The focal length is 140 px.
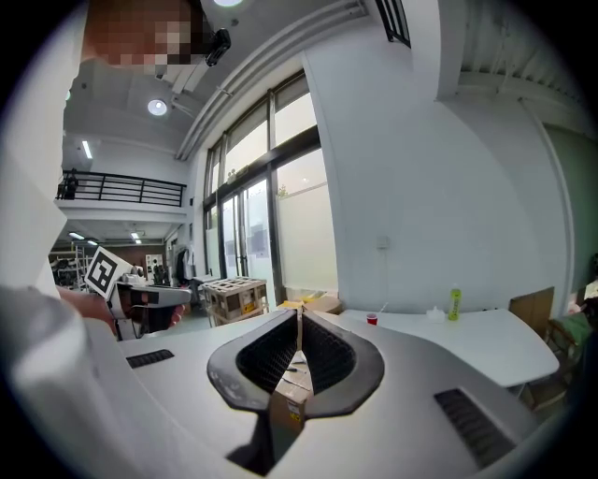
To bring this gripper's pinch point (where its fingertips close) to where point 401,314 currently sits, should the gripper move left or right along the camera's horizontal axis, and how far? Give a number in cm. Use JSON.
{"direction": "right", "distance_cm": 68.4}

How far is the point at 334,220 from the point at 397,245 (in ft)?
1.669

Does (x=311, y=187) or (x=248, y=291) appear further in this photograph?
(x=311, y=187)

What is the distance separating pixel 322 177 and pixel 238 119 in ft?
10.844

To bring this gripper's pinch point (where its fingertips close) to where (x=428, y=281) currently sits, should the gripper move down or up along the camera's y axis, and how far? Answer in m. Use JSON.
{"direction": "down", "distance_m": 0.224}

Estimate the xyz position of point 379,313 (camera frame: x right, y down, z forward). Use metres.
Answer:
(0.555, 0.507, 0.829)

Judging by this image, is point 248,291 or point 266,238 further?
point 266,238

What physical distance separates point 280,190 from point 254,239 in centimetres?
84.6

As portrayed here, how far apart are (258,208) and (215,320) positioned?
164.5 cm

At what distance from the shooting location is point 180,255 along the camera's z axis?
2837 millimetres

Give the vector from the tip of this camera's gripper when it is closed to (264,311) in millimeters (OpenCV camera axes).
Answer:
(-402, 797, 1457)

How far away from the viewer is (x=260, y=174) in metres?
2.116

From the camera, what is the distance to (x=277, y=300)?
1.819 metres

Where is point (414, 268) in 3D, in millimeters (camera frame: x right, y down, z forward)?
(784, 190, 796)

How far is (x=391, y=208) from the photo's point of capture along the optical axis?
0.892 metres

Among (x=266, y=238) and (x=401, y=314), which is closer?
(x=401, y=314)

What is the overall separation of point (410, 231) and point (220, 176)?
367.1 cm

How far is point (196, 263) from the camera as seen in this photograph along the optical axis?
9.991 ft

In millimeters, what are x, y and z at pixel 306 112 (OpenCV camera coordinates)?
(104, -1908, 1694)

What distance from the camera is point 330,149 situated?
114.4 cm

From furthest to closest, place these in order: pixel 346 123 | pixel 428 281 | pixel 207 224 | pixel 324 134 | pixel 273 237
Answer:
pixel 207 224
pixel 273 237
pixel 324 134
pixel 346 123
pixel 428 281

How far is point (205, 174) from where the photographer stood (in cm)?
355.2

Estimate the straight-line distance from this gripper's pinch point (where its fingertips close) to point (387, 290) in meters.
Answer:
1.061

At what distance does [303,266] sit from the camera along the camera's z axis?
1678 mm

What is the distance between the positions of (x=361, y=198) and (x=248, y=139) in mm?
2822

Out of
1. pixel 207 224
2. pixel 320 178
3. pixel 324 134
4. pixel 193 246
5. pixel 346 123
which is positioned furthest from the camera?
pixel 207 224

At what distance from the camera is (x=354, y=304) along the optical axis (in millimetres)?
1016
